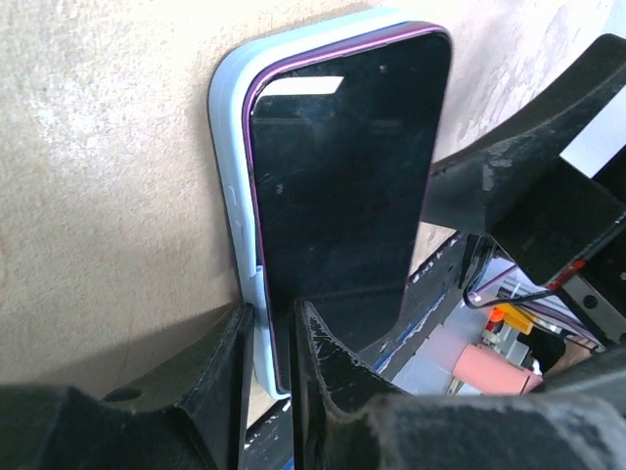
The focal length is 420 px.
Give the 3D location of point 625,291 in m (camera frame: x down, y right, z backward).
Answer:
(0.025, 0.138, -0.190)

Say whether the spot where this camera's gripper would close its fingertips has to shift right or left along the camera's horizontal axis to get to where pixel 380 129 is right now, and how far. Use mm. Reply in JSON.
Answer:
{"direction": "right", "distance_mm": 33}

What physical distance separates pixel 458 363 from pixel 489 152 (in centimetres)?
64.9

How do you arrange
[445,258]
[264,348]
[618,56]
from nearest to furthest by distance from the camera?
1. [264,348]
2. [618,56]
3. [445,258]

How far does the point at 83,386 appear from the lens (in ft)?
0.352

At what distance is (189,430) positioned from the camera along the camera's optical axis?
65mm

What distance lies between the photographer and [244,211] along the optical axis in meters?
0.116

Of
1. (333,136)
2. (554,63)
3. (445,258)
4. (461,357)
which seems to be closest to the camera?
(333,136)

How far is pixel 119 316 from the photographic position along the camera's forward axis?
0.108 metres

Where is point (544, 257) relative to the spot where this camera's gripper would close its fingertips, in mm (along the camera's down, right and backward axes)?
(-16, 123, -55)

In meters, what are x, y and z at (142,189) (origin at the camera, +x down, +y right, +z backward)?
(-0.011, -0.041, -0.098)

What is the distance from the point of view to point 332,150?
4.55 inches

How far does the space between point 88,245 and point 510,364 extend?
77.3 cm

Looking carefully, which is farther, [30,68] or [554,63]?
[554,63]

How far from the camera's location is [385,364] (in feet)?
1.104

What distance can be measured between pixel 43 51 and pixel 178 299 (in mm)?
74

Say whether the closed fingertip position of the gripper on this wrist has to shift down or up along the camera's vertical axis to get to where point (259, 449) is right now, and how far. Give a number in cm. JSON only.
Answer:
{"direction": "down", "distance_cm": 8.4}

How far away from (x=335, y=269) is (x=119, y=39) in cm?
9.5

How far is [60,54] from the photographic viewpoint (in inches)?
2.85

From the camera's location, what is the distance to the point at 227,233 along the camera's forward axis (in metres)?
0.129

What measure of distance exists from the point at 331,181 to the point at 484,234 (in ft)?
0.431

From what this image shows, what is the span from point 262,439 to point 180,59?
0.611 feet

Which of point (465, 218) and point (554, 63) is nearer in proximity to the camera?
point (465, 218)

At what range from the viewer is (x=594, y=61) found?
0.185m

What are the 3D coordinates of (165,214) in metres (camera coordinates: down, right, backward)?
(-0.005, -0.038, -0.106)

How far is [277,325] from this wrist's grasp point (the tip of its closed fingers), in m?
0.006

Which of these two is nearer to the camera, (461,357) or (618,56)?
(618,56)
